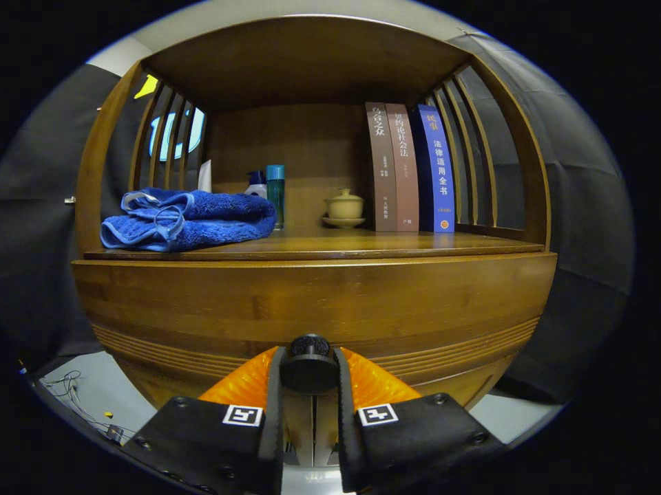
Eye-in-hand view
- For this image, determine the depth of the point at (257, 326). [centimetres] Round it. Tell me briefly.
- Around 14 centimetres.
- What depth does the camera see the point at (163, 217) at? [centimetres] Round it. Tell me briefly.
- 16 centimetres, roughly.
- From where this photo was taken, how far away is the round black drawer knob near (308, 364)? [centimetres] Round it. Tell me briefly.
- About 11 centimetres.
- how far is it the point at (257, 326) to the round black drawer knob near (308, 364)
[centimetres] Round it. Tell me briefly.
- About 5 centimetres, straight-line.
